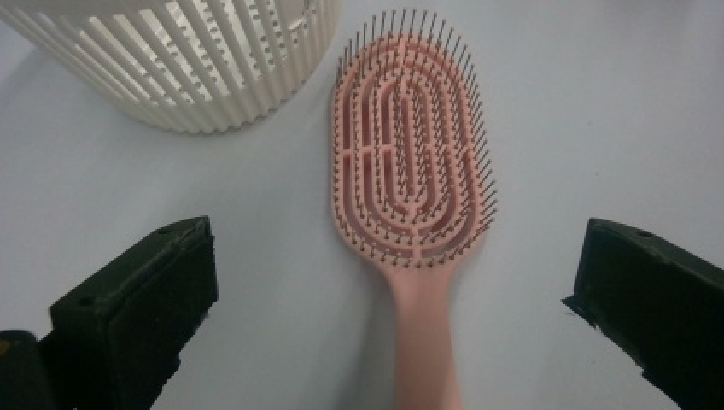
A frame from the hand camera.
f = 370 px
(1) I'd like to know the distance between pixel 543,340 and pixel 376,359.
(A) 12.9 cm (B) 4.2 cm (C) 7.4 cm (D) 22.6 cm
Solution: C
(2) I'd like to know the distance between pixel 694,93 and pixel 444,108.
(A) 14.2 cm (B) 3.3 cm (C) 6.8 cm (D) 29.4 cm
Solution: A
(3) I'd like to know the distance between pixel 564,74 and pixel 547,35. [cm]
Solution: 2.9 cm
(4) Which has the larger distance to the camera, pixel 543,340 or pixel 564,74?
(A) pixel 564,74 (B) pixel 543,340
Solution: A
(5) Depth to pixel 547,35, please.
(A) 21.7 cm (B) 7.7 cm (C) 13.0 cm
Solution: A
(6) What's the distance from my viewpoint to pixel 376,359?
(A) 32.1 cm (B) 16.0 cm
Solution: B
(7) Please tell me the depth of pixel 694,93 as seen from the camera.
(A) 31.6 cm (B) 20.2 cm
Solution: B
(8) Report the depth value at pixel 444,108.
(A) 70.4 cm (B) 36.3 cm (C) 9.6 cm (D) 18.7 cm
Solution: D
